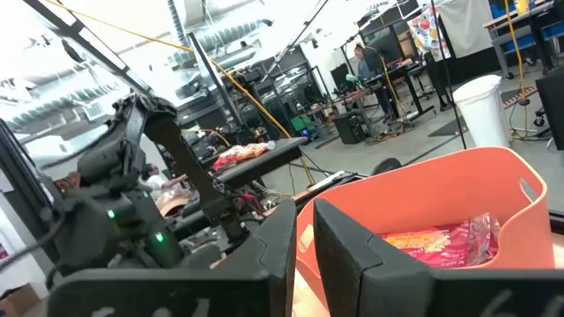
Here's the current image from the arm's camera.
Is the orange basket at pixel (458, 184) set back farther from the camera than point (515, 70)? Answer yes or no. No.
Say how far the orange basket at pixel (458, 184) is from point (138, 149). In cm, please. Approx. 44.6 centimetres.
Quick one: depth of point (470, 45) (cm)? Approx. 352.5 centimetres.
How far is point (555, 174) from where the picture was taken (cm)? Approx. 174.1 centimetres.
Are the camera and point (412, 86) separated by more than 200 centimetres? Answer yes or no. Yes.
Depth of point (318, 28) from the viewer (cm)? Approx. 486.4 centimetres.
